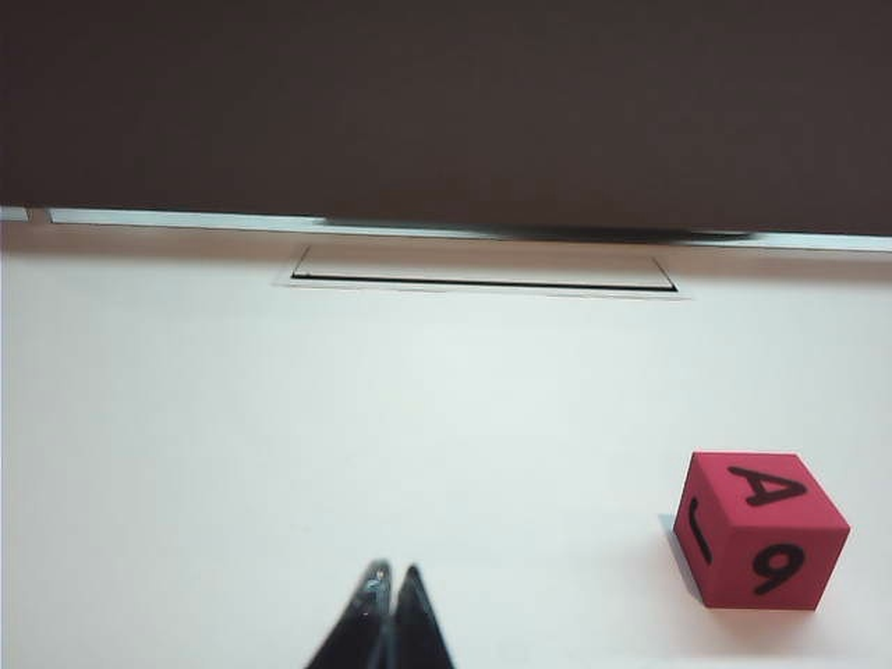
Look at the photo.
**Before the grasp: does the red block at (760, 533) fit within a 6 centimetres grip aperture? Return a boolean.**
false

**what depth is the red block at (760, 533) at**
269 millimetres

